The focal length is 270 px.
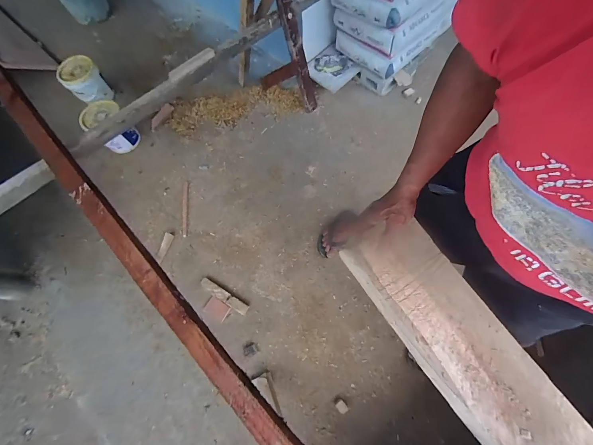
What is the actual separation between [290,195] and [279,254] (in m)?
0.303

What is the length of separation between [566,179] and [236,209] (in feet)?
4.033

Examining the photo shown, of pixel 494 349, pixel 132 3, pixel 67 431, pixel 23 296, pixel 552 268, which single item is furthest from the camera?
pixel 132 3

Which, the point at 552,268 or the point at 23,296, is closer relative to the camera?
the point at 552,268

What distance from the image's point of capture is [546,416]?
17.65 inches

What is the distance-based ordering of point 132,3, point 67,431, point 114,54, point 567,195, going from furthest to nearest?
point 132,3, point 114,54, point 67,431, point 567,195

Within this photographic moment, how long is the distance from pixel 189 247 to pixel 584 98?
1317mm

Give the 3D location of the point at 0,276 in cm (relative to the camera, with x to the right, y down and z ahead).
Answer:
(-123.5, 22.7, 113.0)

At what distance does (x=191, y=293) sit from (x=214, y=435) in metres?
0.532

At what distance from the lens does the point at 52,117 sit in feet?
5.174

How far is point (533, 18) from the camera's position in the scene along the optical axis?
0.154m

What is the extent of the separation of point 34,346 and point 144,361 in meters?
0.519

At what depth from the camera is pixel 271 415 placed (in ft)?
1.838

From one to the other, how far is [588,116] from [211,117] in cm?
160.6

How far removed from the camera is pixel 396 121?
4.832 ft

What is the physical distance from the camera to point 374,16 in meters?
1.168

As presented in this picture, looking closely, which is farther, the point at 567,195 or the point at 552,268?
the point at 552,268

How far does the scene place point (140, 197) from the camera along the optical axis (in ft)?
4.479

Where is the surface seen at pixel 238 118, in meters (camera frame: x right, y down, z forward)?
(-0.320, -0.579, 1.507)

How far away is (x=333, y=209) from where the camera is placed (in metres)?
1.294

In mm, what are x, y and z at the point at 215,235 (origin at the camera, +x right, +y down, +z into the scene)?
(-386, 61, 1286)

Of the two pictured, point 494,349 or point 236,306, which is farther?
point 236,306

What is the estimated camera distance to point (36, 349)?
1.172 m
